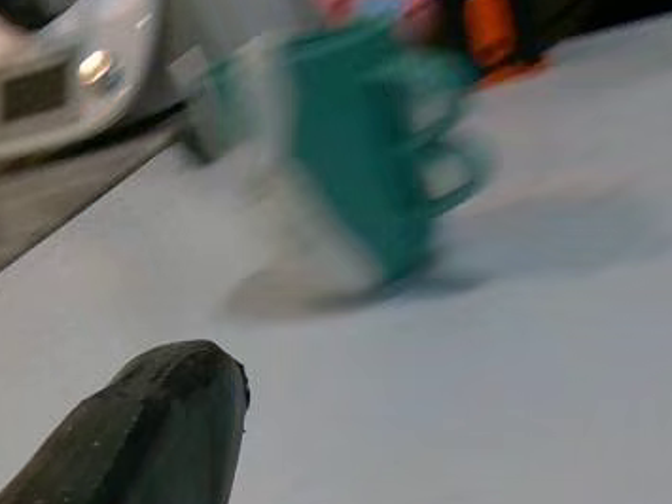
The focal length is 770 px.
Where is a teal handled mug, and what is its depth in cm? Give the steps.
Pixel: (353, 112)
Endpoints: (260, 175), (455, 135)
Span in pixels = √((455 - 260)² + (175 - 135)²) = 199 px
True span ≈ 7.1 cm
Depth = focal length × true span / span in pixels = 770 × 7.1 / 199 = 27.5 cm
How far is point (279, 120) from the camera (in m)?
0.26
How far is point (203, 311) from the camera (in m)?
0.35
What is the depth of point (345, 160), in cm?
27.1
